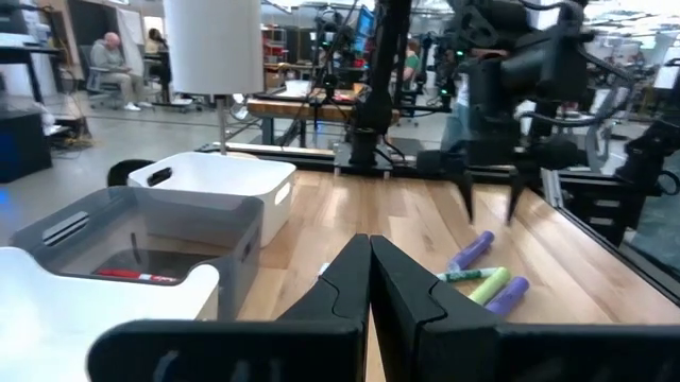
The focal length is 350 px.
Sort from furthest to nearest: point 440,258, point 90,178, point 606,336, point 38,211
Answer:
point 90,178 > point 38,211 > point 440,258 > point 606,336

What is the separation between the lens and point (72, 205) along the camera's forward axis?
1.175 feet

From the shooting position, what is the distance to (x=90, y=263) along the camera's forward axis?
37.7 centimetres

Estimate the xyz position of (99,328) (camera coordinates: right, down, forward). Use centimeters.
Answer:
(-20.9, 11.5, 29.2)

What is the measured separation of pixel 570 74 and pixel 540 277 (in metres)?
0.24

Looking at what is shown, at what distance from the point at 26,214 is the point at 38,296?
261.5 centimetres

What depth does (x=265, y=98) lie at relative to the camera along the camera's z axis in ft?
6.54

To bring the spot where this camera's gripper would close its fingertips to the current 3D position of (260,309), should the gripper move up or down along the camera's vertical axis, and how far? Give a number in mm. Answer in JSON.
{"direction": "down", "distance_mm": 99}

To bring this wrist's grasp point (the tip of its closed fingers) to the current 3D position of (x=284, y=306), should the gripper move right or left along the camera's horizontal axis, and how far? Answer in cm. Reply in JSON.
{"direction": "left", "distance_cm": 7.1}

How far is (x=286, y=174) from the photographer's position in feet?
1.58

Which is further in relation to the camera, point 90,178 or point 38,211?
point 90,178

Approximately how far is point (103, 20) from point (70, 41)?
0.48m

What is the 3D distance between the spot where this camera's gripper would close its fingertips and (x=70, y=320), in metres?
0.32

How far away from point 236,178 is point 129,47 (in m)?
5.22

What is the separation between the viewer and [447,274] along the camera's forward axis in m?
0.41

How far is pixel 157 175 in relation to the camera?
50.4 cm

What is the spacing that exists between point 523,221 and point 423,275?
1.917 ft

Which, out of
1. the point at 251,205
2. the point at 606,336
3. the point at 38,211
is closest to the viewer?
the point at 606,336

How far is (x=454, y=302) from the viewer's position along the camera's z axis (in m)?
0.07

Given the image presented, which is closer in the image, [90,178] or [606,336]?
[606,336]

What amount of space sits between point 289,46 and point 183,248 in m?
3.67

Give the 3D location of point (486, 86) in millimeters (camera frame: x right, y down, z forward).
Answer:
(172, -129, 409)

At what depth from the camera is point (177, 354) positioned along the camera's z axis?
0.114 ft

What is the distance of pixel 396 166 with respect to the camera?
76.0cm

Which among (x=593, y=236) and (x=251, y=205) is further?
(x=593, y=236)

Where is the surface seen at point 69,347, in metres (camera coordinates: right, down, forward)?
(-0.227, 0.128, 0.283)

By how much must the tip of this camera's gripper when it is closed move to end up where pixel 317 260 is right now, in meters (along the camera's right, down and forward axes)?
(-0.043, 0.066, 0.331)
